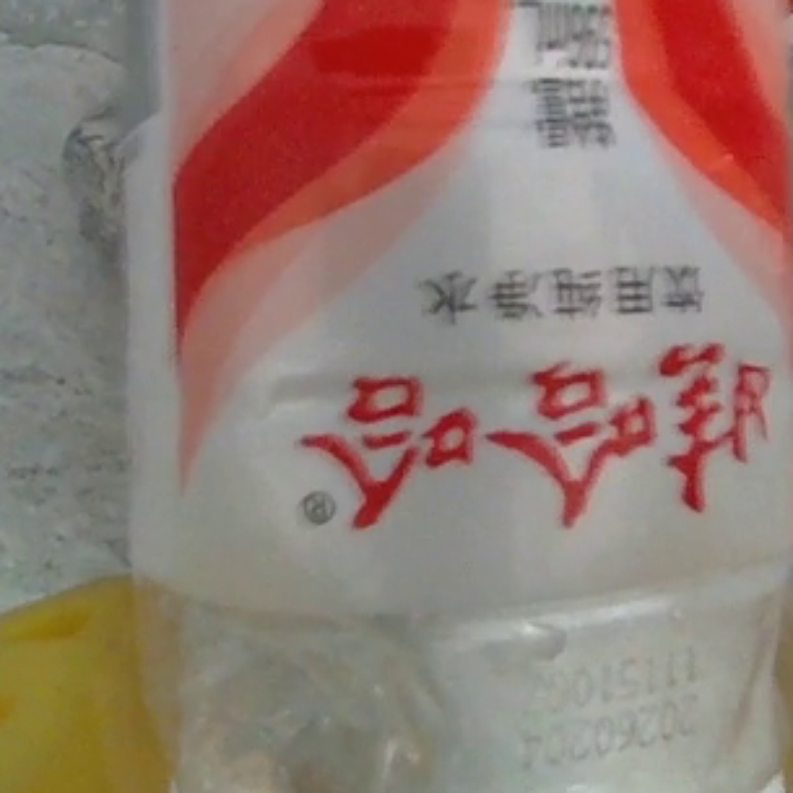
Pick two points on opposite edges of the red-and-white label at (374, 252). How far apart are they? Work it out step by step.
Physical size ≈ 5.1 cm
Edge pixels: (130, 258), (790, 244)
Size in the image = √((790 - 130)² + (258 - 244)²) = 660 px
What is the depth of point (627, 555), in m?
0.07
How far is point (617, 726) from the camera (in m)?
0.07
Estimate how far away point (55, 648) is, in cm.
7.6
